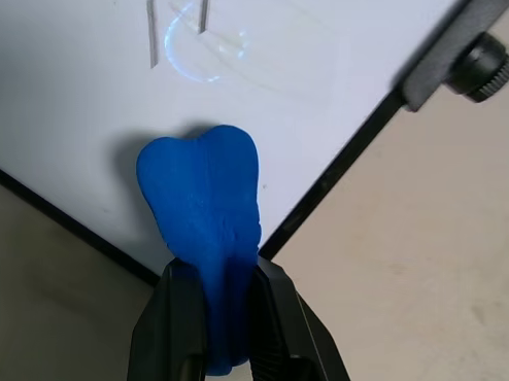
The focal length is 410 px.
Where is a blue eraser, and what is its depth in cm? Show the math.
Pixel: (197, 183)
Endpoints: (192, 140), (238, 364)
Apparent size = sqrt((238 - 192)^2 + (364 - 140)^2) = 229 px
Real size: about 6.6 cm
Depth = focal length * real size / apparent size = 410 * 6.6 / 229 = 11.8 cm
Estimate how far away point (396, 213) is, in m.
0.151
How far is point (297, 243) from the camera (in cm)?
15.2
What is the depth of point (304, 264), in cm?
15.4
